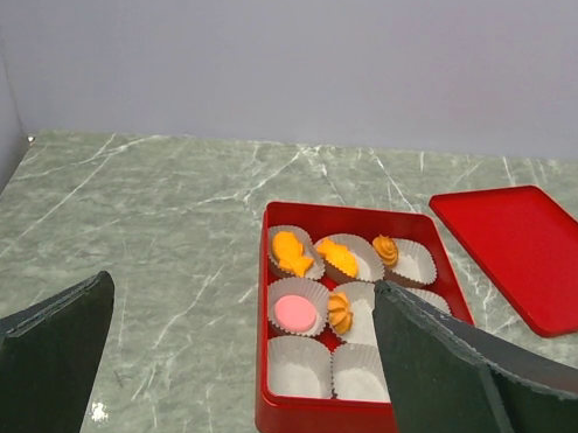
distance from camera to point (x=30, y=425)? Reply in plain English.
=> That's 9.3 centimetres.
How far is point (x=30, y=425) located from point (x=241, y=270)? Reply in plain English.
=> The distance is about 43.5 centimetres.
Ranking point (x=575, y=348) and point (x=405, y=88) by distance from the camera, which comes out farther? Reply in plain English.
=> Point (x=405, y=88) is the farther one.
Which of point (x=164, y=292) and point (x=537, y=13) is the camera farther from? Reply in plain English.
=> Point (x=537, y=13) is more distant.
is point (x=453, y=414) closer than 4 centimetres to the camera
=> Nope
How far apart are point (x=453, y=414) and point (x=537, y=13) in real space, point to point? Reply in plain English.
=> About 74.3 centimetres apart.
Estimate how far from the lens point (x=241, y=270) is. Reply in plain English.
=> It's roughly 52.8 centimetres from the lens.
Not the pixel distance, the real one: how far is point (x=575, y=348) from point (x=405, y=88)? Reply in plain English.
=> Roughly 42.7 centimetres.
